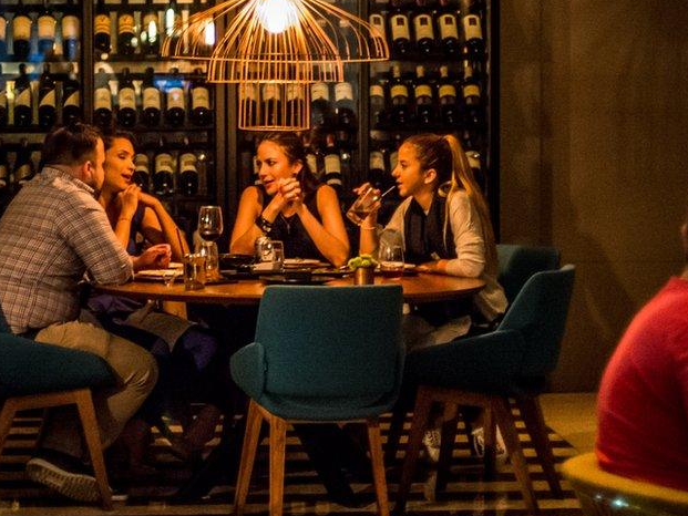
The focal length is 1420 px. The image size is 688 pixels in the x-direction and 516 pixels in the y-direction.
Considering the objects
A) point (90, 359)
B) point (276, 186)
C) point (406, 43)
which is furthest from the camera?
point (406, 43)

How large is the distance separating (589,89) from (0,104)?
2990mm

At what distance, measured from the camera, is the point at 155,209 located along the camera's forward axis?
625cm

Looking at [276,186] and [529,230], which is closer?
[276,186]

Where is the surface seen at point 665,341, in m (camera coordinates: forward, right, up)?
(2.33, 0.52, -0.13)

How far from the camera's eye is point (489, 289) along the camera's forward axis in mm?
5400

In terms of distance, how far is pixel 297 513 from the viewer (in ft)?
15.8

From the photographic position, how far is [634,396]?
2384mm

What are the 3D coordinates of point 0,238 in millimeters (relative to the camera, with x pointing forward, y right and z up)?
(5002, -1221, 69)

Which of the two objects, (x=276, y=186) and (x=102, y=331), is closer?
(x=102, y=331)

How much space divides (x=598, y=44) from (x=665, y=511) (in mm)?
5399

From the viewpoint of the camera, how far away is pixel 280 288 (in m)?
4.25

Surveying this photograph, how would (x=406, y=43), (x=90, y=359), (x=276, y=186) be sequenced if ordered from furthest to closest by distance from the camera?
(x=406, y=43) > (x=276, y=186) > (x=90, y=359)

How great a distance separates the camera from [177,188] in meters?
7.14

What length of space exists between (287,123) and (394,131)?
0.56 m

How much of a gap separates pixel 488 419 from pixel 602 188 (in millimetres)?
2450

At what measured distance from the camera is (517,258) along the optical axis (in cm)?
582

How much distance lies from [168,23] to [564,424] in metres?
2.78

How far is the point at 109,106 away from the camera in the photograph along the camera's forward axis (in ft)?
23.0

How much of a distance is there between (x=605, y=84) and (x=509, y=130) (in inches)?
21.4

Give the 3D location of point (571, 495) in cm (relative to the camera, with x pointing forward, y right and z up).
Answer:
(511, 81, -85)

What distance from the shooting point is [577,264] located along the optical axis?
744cm

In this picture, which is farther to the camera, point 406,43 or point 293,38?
point 406,43
